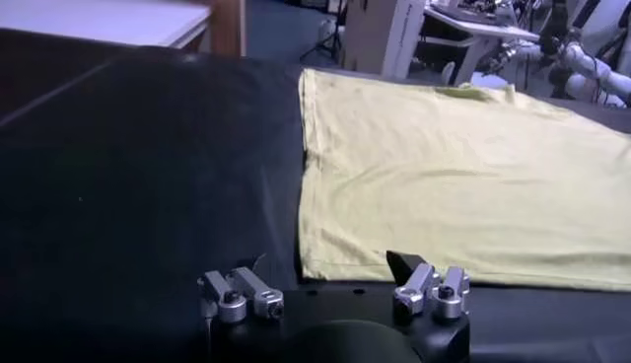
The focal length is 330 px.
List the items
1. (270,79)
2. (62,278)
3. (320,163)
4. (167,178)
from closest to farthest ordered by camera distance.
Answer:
(62,278), (167,178), (320,163), (270,79)

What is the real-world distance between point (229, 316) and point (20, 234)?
0.694ft

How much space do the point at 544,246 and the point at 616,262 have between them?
68mm

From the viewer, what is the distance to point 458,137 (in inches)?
19.05

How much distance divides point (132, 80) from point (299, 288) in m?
0.445

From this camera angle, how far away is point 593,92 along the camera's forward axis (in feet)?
5.629

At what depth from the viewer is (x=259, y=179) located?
1.136 feet

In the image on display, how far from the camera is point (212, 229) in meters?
0.281

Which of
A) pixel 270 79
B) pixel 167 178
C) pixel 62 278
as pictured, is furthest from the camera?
pixel 270 79

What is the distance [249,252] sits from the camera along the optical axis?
266mm

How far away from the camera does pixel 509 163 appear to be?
0.443 meters

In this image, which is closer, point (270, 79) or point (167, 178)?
point (167, 178)

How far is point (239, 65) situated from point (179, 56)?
0.374 feet

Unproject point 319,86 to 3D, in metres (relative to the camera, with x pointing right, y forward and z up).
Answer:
(0.007, 0.575, 0.171)

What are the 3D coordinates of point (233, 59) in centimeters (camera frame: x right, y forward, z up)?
(-16.3, 63.4, 24.1)

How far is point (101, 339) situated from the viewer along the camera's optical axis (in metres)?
0.197

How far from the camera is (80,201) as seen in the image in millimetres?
284

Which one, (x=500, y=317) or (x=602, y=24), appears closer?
(x=500, y=317)

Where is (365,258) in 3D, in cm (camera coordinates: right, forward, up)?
(4.2, 27.6, -6.5)

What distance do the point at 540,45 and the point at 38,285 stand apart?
78.16 inches

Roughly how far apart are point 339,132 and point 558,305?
0.301 meters

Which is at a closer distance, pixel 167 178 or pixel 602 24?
pixel 167 178

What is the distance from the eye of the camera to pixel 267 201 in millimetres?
319
